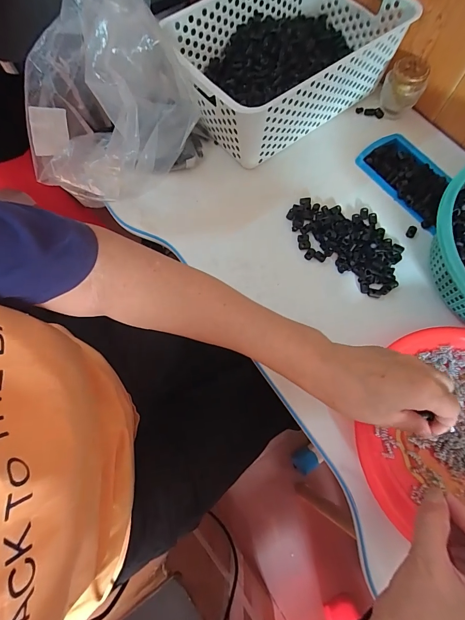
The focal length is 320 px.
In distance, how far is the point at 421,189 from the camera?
0.456 m

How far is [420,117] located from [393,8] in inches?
6.25

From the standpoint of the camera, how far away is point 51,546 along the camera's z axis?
8.46 inches

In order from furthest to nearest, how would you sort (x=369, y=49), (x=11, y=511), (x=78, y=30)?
(x=369, y=49) → (x=78, y=30) → (x=11, y=511)

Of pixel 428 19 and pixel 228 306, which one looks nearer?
pixel 228 306

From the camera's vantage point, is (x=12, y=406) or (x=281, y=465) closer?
(x=12, y=406)

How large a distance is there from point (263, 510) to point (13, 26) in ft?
4.182

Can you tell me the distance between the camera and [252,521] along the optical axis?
3.042 feet

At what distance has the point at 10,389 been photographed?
221 mm

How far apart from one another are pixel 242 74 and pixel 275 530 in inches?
41.21

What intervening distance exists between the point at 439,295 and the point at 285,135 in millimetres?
300

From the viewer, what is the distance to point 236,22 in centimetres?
49.2

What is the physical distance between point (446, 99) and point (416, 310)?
35.1 cm

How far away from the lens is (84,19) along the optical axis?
38.5cm

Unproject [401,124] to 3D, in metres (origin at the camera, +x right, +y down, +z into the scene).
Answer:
(0.285, -0.311, 0.533)

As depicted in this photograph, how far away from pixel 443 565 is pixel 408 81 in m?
0.580

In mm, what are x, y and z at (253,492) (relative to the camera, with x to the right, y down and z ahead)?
(64, 540, 965)

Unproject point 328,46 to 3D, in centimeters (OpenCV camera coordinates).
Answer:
(16.0, -43.7, 52.5)

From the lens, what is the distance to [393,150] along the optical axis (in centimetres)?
49.3

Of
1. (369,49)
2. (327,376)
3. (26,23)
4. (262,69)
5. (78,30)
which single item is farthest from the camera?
(26,23)

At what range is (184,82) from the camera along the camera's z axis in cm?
40.5

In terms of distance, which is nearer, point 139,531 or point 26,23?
point 139,531

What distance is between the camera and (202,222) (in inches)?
18.03
